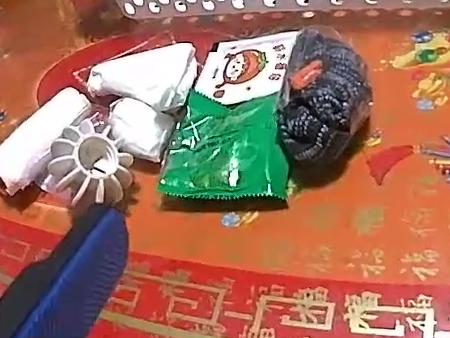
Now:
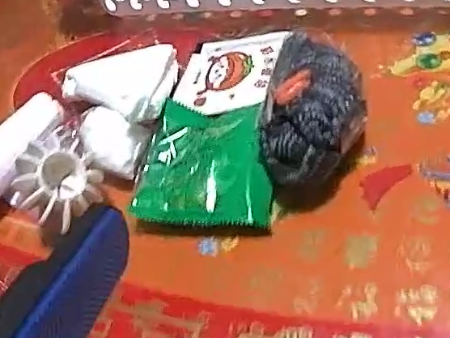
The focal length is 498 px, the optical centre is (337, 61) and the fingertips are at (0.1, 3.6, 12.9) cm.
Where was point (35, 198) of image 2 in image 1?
[69, 179]
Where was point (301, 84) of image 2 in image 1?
[314, 72]
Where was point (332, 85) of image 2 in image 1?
[342, 73]
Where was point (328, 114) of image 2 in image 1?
[339, 98]
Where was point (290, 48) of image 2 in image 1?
[303, 42]
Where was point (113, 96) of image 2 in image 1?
[140, 88]
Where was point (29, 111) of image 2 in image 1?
[56, 105]
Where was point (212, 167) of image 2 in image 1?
[233, 149]
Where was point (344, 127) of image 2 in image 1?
[353, 110]
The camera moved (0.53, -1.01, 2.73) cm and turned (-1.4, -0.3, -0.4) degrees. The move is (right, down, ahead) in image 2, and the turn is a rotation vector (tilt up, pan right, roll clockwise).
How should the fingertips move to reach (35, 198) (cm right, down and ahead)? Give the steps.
In image 1: (69, 179)
Lens distortion: too large to triangulate
Depth by eye ≈ 17.9 cm
Right of the camera ≈ -12.9 cm
Down from the camera ≈ 5.9 cm
From the fingertips = (right, down, depth) − fingertips = (-12.9, 5.9, 17.9) − (0.1, 3.6, 12.9) = (-13.0, 2.3, 5.0) cm
Is that point where the fingertips would close? no
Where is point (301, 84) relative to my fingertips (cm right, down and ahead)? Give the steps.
In image 1: (314, 72)
Lens distortion: small
With the camera's turn undone = (314, 72) rotated by (1.4, 0.3, 0.4) degrees = (317, 60)
Disparity in y = 60 − 84 = -24 px
Pixels from centre = 60 − 61 = -1 px
Depth = (focal length × move down − pixels from centre × move ahead) ÷ disparity = (498 × (-1.01) − (-1) × 2.73) ÷ (-24) = (-502.98 − (-2.73)) ÷ (-24) = -500.25 ÷ (-24) = 20.8 cm
Right of the camera = (x − centre x) × depth ÷ focal length = (301 − 337) × 20.8 ÷ 498 = -1.5 cm
Down from the camera = (y − centre y) × depth ÷ focal length = (84 − 61) × 20.8 ÷ 498 = 1.0 cm
From the fingertips = (right, down, depth) − fingertips = (-1.5, 1.0, 20.8) − (0.1, 3.6, 12.9) = (-1.6, -2.6, 7.9) cm
Is that point where the fingertips would close? no
